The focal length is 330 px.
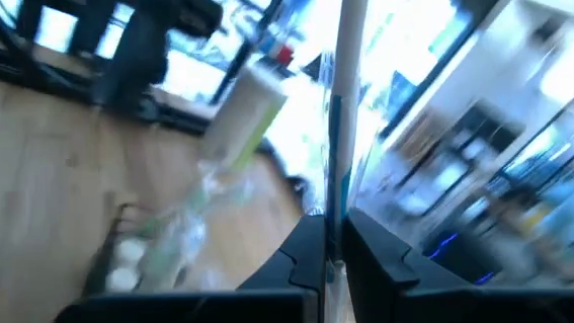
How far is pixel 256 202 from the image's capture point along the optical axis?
2.235 ft

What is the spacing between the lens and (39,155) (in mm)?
463

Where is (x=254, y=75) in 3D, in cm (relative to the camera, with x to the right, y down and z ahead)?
(-5.9, -16.1, 61.7)

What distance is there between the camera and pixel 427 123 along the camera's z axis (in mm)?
3754

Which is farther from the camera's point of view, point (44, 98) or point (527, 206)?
point (527, 206)

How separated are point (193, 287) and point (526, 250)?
3.57m

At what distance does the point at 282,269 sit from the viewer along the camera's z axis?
6.5 centimetres

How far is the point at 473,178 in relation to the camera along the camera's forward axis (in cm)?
331.1

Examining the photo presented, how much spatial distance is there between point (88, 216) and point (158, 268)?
163 millimetres

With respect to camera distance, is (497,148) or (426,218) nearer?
(497,148)

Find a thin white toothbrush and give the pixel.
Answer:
(342, 92)

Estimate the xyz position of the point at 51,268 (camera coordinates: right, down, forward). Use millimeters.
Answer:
(-248, 113, 356)

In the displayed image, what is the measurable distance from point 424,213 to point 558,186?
1247 mm

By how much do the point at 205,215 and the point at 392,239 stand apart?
51.4 cm

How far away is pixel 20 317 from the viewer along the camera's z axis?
0.31 m

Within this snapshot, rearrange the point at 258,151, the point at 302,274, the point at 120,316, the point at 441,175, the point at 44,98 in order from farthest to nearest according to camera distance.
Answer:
the point at 441,175, the point at 258,151, the point at 44,98, the point at 302,274, the point at 120,316

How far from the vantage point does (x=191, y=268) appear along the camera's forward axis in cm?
45.9

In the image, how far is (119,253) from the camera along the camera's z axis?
0.30m

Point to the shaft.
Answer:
(332,246)
